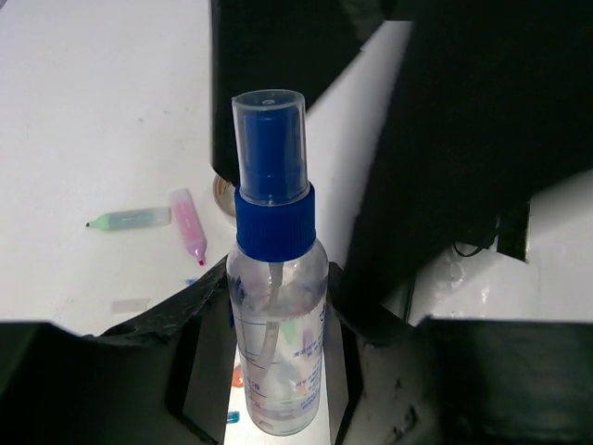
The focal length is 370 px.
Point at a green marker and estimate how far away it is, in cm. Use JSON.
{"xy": [155, 217], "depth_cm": 45.9}
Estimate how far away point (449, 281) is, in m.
0.43
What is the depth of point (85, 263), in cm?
44.5
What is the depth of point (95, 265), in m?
0.45
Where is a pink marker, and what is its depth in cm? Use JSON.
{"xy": [182, 203], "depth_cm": 46.4}
